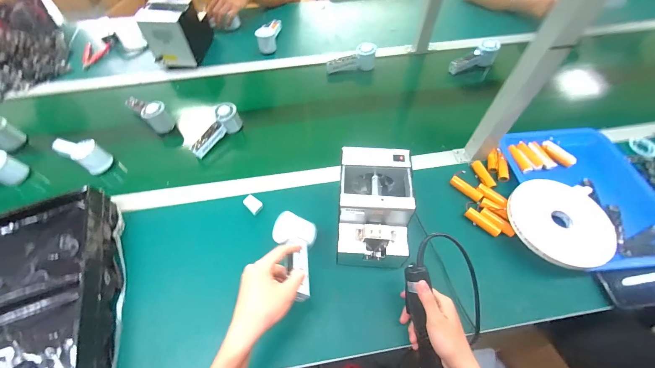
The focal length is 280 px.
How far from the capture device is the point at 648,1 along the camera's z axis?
1166 millimetres

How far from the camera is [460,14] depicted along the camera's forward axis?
3.732 ft

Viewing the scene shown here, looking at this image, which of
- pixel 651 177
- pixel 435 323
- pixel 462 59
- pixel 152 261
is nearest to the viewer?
pixel 435 323

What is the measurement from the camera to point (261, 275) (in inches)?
16.08

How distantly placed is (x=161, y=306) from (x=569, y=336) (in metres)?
1.498

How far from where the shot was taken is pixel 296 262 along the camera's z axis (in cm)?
45.1

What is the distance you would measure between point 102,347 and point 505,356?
1.262 m

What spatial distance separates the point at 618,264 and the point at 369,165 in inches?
20.77

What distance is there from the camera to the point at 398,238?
49.1 cm

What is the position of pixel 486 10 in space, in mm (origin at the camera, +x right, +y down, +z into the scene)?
(605, -661, 1063)

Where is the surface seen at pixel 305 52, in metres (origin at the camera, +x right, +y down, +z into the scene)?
(-0.082, -0.482, 1.024)

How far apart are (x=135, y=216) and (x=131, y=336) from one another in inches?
9.16

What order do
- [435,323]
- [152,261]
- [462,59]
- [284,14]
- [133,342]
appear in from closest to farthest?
[435,323] < [133,342] < [152,261] < [462,59] < [284,14]

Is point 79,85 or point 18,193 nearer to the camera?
point 18,193

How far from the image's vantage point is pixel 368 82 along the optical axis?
3.020 feet

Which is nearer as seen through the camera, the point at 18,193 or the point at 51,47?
the point at 18,193

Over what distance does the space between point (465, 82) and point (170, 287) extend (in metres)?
1.035

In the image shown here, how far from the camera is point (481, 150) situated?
0.646 metres

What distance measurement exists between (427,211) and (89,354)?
2.189ft

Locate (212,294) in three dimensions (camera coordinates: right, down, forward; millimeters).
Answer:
(-228, 219, 555)

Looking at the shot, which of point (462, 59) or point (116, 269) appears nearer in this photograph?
point (116, 269)

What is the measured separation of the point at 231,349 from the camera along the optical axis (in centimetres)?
36.7

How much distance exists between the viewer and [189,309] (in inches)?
21.22
